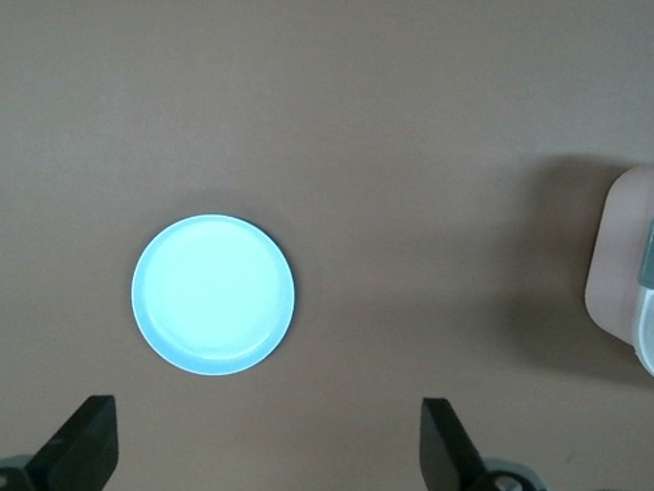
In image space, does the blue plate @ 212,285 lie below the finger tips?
No.

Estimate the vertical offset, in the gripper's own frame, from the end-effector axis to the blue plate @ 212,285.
Go 0.038m down.

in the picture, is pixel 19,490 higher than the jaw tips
No.

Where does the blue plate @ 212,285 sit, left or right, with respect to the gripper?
Should be left.

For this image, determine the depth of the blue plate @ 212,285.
0.601m.

